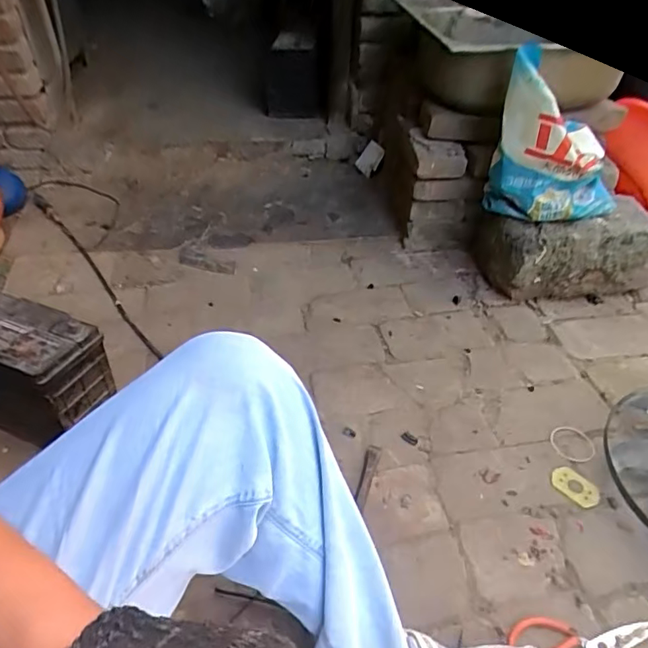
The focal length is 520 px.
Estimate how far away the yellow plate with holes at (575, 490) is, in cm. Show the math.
Endpoints: (552, 470), (598, 503)
Physical size ≈ 9.1 cm
Size in pixels = √((598 - 552)² + (503 - 470)²) = 57 px
Depth = focal length · physical size / size in pixels = 520 · 9.1 / 57 = 83.0 cm
